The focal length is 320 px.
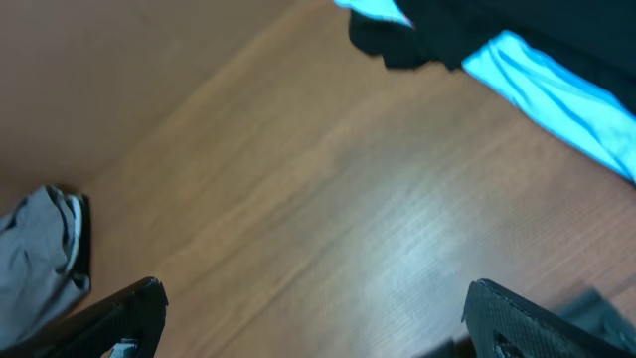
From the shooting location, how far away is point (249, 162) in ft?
1.981

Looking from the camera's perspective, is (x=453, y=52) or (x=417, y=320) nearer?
(x=417, y=320)

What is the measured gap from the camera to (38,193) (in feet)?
2.481

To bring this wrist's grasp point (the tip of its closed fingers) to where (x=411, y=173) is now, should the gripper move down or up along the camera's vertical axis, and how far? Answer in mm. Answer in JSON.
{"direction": "up", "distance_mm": 41}

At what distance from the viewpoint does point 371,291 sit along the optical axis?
41.2 cm

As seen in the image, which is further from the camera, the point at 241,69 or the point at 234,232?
the point at 241,69

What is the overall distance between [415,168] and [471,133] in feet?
0.281

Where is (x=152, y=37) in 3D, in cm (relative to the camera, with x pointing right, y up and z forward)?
(-33.9, 29.3, 66.7)

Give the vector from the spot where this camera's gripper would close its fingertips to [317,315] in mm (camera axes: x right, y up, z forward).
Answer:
(3, -151, 338)

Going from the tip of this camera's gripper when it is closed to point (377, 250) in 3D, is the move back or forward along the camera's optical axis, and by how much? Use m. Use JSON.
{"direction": "forward", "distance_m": 0.335}

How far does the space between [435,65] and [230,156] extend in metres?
0.403

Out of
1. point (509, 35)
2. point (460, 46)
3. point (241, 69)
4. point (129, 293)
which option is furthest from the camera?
point (241, 69)

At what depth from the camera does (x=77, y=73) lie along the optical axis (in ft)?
2.130

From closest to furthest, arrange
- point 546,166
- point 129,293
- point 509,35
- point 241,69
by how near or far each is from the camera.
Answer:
1. point 129,293
2. point 546,166
3. point 509,35
4. point 241,69

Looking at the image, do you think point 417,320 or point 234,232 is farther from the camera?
point 234,232

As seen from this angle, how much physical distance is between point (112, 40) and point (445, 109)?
0.641 metres

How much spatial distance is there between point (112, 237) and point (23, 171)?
275 mm

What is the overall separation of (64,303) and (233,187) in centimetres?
42.7

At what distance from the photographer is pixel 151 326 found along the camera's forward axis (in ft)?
0.287

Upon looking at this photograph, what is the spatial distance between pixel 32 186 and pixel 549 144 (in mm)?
1051

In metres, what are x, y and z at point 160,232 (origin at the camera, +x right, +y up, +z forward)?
(-0.309, -0.109, 0.641)

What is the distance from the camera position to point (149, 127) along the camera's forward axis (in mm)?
812

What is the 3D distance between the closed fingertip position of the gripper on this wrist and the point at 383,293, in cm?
34.1

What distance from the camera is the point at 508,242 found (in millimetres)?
364

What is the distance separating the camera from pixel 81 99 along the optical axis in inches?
27.11

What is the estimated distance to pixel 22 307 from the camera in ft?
2.120

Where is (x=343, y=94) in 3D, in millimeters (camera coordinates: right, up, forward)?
(49, 144, 563)
